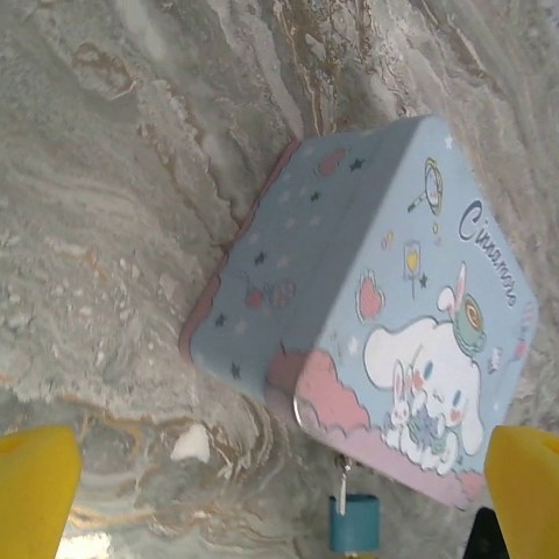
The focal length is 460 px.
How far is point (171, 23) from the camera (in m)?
0.179
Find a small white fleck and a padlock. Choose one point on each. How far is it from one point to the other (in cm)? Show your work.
Small white fleck: pixel (190, 443), depth ≈ 20.9 cm
Padlock: pixel (353, 524), depth ≈ 21.4 cm
Difference in the image plane ≈ 8.6 cm
Depth difference = 21.4 - 20.9 = 0.5 cm
Distance = sqrt(difference in the image plane^2 + depth difference^2) = sqrt(8.6^2 + 0.5^2) = 8.6 cm
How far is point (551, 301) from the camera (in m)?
0.513
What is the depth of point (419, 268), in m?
0.180
